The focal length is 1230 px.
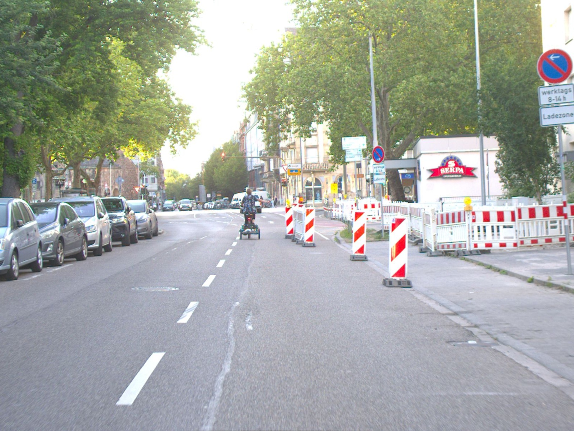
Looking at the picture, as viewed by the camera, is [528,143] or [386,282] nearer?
[386,282]

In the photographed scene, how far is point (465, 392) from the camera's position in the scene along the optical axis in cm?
956

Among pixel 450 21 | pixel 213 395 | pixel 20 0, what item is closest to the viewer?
pixel 213 395

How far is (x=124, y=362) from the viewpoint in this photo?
1126 cm

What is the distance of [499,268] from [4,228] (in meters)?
9.67

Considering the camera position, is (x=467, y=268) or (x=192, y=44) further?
(x=192, y=44)

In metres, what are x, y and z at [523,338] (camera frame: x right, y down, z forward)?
(2.51, 1.29, 13.09)

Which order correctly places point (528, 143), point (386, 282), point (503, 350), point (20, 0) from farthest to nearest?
point (528, 143) > point (20, 0) > point (386, 282) > point (503, 350)

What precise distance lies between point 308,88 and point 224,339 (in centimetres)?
6345

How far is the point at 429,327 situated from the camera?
14516 millimetres

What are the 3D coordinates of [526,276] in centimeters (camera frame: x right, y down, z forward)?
(425, 108, 2188)

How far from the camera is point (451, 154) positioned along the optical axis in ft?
223

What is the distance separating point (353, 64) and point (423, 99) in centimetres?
501

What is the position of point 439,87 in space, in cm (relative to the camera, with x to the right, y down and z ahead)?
(918, -761, 7396)

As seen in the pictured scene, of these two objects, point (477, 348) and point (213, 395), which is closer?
point (213, 395)

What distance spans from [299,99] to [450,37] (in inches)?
386

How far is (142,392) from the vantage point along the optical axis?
372 inches

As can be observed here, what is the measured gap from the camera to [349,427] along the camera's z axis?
26.7 feet

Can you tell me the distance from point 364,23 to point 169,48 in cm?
3218

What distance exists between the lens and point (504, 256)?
2671 cm

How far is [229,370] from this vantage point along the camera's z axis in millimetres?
10762

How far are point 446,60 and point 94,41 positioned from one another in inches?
1347

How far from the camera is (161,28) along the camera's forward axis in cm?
4548
